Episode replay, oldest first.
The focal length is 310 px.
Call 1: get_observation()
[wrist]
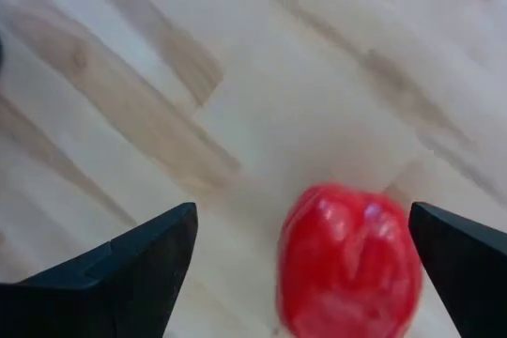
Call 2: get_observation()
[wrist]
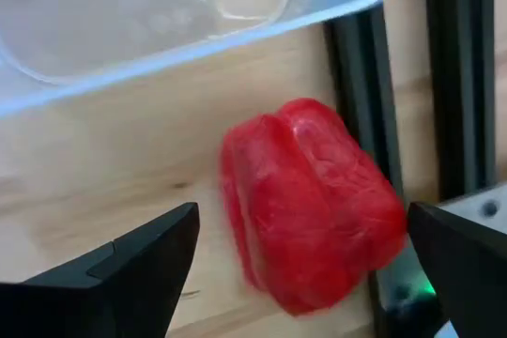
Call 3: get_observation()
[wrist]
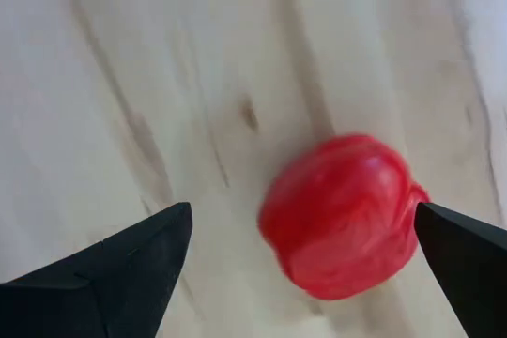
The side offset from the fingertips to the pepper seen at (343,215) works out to 21 mm to the right.
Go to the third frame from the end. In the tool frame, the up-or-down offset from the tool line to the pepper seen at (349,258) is 28 mm down.
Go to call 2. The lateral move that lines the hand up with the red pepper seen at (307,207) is 2 mm to the left.
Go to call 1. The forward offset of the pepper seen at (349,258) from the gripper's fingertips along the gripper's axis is 16 mm.
